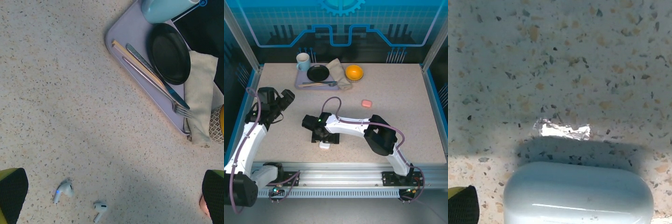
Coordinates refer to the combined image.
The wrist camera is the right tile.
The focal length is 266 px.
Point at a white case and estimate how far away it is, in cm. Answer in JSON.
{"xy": [578, 208], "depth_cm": 9.9}
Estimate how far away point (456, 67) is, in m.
0.100
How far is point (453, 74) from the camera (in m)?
0.101
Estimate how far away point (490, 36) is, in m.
0.095
